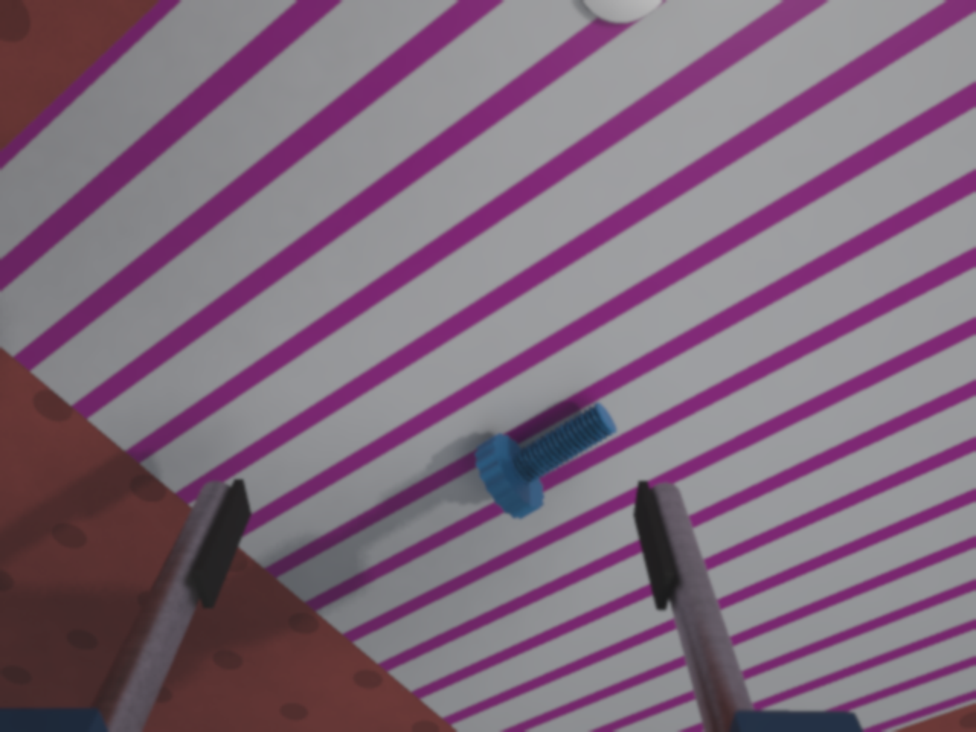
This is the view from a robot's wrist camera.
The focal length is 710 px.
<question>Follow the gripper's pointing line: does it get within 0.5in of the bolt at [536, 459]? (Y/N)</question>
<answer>N</answer>
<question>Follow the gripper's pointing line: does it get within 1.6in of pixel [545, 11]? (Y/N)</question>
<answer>N</answer>
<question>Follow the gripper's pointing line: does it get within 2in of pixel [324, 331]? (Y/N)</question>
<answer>Y</answer>
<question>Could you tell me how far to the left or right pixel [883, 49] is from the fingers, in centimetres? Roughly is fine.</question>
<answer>right: 10cm</answer>
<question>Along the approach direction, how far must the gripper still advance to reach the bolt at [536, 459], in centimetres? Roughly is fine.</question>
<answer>3cm</answer>
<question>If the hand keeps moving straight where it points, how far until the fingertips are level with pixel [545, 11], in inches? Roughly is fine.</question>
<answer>2in</answer>
